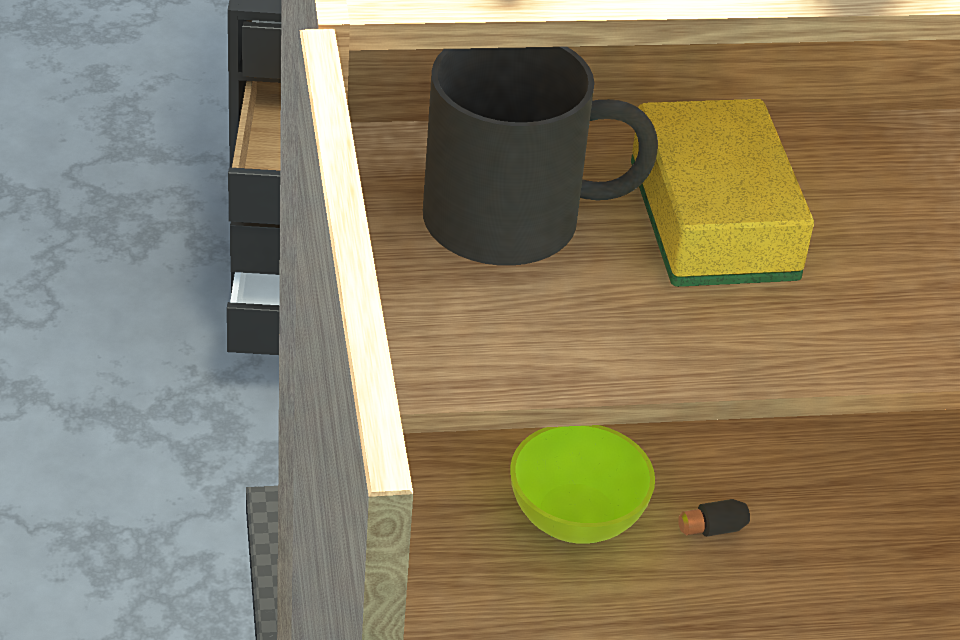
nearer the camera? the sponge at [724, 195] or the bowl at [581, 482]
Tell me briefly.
The sponge, it seems.
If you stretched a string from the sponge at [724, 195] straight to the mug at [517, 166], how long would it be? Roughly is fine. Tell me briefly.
~0.1 m
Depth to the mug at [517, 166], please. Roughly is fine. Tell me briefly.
Roughly 1.1 m from the viewpoint.
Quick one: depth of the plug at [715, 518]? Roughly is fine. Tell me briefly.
It's about 1.3 m away.
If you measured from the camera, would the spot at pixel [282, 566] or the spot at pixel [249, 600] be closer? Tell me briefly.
I'd say the spot at pixel [282, 566].
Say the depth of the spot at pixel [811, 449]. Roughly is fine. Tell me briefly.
About 1.3 m.
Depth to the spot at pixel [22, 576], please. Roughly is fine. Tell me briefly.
About 2.7 m from the camera.
